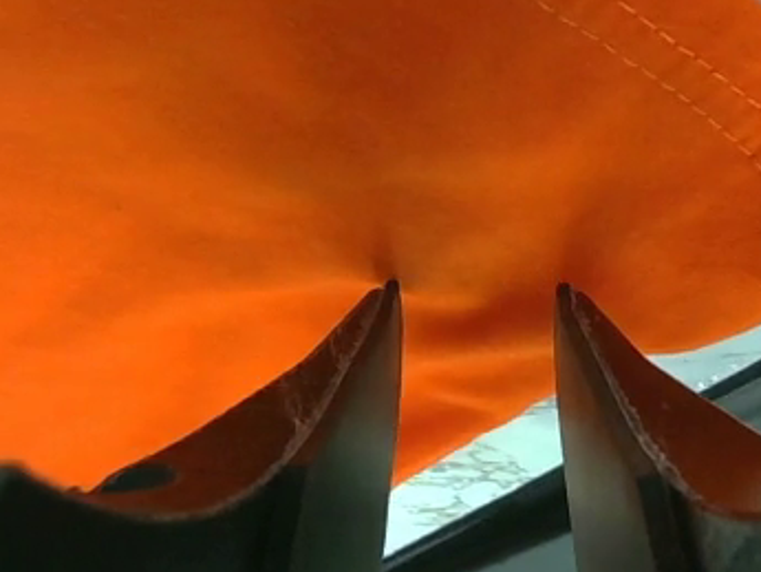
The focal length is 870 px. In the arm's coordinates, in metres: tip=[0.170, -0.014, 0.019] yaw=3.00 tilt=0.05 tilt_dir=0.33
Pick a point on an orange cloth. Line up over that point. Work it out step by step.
Orange cloth: at (204, 18)
Where the gripper would land: (475, 280)
Offset right in the picture ≈ -0.036 m
Offset up in the picture ≈ 0.054 m
Picture right, in the arm's axes = (cos(yaw), sin(yaw)) = (cos(3.00), sin(3.00)) = (-0.990, 0.141)
Picture up, in the arm's axes = (-sin(yaw), cos(yaw)) = (-0.141, -0.990)
Move = offset right × picture right + offset up × picture up = -0.036 × (-0.990, 0.141) + 0.054 × (-0.141, -0.990) = (0.028, -0.059) m
Target = tip + move = (0.170, -0.014) + (0.028, -0.059) = (0.198, -0.073) m
Length of the move = √(0.028² + (-0.059)²) = 0.065 m
Lined up to begin with (within 0.02 m)? 0.065 ≥ 0.02, so no
